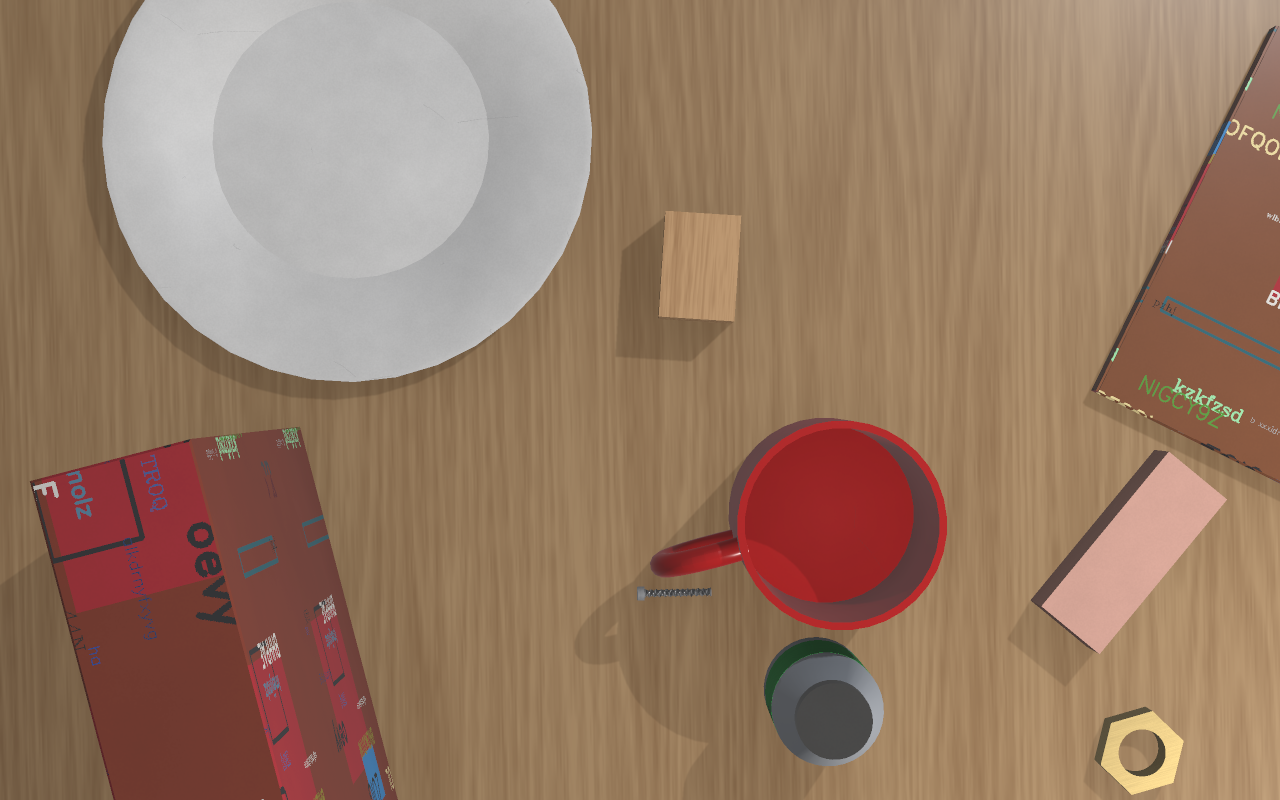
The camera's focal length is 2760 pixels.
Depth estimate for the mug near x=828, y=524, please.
119.3 centimeters

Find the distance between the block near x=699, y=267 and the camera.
115.6 centimeters

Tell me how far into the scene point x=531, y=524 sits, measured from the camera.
119.7 centimeters

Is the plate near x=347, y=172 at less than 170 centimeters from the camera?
yes

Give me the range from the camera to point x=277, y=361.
117.9 centimeters

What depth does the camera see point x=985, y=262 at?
119.7 centimeters

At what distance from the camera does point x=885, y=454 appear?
119.3 centimeters

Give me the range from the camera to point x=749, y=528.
119.3 centimeters

